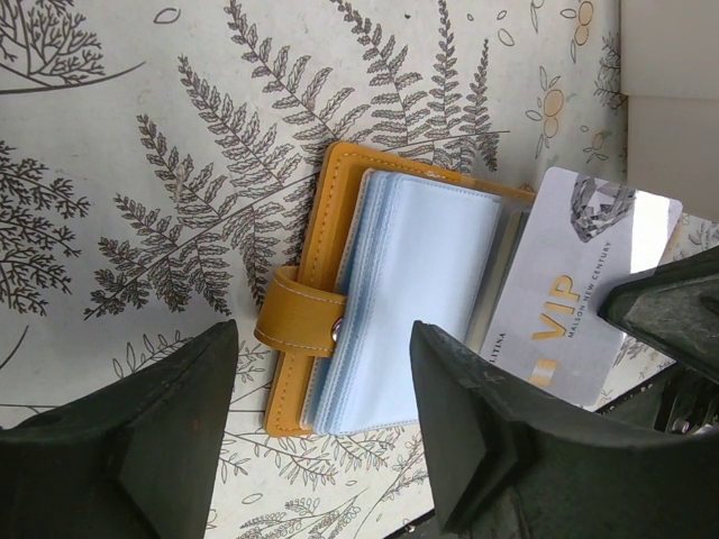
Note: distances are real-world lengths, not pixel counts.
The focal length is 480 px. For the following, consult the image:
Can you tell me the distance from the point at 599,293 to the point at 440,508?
0.111 m

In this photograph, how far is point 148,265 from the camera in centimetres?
12.9

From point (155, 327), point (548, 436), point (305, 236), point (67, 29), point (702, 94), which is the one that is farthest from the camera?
point (702, 94)

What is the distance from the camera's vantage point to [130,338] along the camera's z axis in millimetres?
132

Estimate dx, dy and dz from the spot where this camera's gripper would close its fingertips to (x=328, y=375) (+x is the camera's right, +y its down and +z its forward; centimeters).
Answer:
(0.0, 1.6, 1.4)

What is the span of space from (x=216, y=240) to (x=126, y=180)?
30mm

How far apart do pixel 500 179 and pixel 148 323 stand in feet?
0.478

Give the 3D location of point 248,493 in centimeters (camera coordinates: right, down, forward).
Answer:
(-4.1, 8.3, 17.4)

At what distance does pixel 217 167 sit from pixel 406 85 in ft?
0.230

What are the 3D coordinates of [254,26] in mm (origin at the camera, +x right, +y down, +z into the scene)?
(-28, -65, 127)

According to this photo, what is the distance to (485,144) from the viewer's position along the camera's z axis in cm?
19.1

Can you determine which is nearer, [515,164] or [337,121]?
[337,121]

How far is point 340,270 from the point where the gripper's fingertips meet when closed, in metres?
0.022

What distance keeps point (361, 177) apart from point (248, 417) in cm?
8.9

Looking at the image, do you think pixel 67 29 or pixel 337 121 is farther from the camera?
pixel 337 121

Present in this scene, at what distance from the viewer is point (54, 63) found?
0.342 ft

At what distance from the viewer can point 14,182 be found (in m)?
0.106

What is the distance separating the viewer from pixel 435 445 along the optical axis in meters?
0.118

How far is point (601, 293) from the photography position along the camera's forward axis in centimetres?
18.4

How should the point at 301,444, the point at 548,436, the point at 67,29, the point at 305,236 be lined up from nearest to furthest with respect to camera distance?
the point at 548,436 → the point at 67,29 → the point at 305,236 → the point at 301,444

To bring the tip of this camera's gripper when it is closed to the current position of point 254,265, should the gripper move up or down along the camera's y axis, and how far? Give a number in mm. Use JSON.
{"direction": "up", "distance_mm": 22}

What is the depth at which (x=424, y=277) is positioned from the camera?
0.173m

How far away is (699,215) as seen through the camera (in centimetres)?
23.0

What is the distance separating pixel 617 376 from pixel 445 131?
0.792ft

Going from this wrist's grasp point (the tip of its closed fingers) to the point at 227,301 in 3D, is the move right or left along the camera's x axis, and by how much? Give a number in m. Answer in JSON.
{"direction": "left", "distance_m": 0.030}

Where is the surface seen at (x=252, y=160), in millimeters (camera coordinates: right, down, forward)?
(-31, -31, 138)

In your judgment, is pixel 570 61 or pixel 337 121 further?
pixel 570 61
